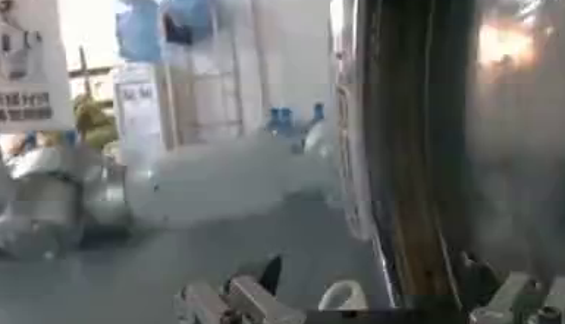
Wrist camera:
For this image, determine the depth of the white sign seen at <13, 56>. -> 304.3 centimetres
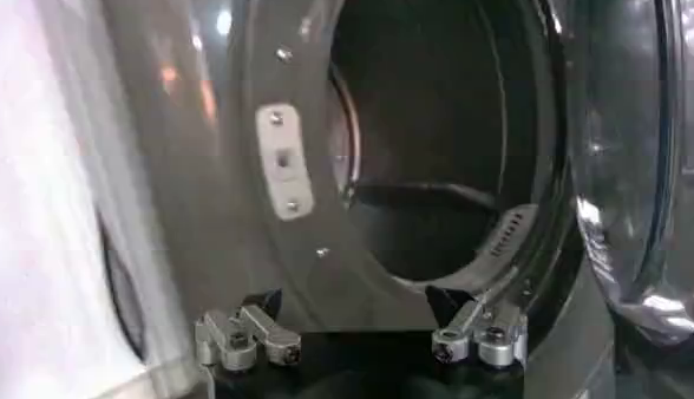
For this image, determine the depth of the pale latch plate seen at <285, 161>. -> 28.1 centimetres
